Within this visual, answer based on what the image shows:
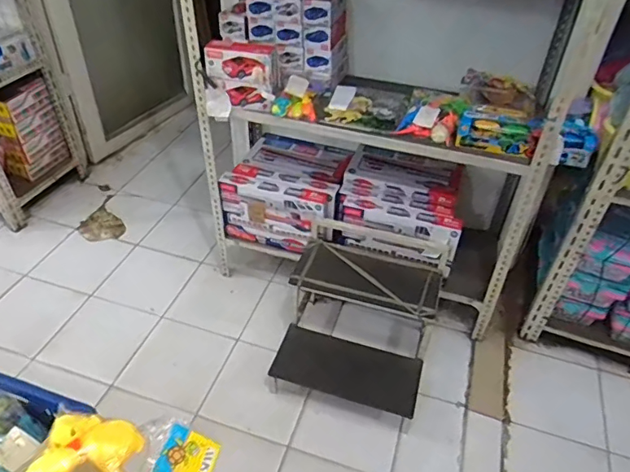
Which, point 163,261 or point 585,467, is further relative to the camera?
point 163,261

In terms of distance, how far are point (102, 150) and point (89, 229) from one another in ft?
1.830

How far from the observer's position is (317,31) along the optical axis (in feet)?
4.867

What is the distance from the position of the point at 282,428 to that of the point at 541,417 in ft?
2.614

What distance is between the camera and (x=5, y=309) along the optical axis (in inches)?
69.54

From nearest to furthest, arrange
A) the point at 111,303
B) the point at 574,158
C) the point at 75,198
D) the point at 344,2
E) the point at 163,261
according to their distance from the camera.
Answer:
the point at 574,158, the point at 344,2, the point at 111,303, the point at 163,261, the point at 75,198

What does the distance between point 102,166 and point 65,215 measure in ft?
1.284

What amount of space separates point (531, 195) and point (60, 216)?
191.3 centimetres

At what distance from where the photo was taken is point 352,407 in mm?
1486

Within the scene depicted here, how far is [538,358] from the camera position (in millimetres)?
1680

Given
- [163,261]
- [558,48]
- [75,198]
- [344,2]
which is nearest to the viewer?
[558,48]

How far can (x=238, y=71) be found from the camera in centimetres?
140.2

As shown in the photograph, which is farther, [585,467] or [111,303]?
[111,303]

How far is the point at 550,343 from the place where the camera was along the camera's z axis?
1.706 m

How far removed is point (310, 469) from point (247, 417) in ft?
0.806

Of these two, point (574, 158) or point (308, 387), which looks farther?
point (308, 387)

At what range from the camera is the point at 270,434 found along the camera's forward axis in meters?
1.469

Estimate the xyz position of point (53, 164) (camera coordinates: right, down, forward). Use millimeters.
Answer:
(-1201, -327, 2270)

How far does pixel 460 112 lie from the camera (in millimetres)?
1398

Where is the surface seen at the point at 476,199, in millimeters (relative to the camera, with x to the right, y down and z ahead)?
(584, -131, 1786)

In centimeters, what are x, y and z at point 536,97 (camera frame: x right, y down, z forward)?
(68.5, -42.9, 152.8)

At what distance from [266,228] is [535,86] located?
0.971 meters

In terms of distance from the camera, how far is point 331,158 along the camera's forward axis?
187.1 cm
